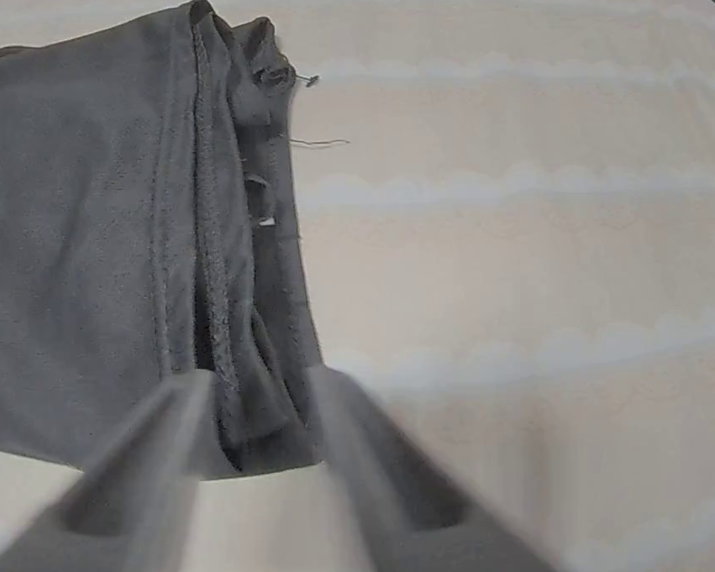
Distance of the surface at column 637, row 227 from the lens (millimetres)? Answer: 194 millimetres.
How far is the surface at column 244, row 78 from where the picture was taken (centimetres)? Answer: 18 centimetres.
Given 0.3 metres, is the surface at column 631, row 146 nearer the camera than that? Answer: Yes.
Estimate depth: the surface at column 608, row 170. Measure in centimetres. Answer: 20 centimetres.
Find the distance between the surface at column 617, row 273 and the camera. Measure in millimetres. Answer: 184 millimetres.
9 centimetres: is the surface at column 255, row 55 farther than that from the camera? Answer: Yes.
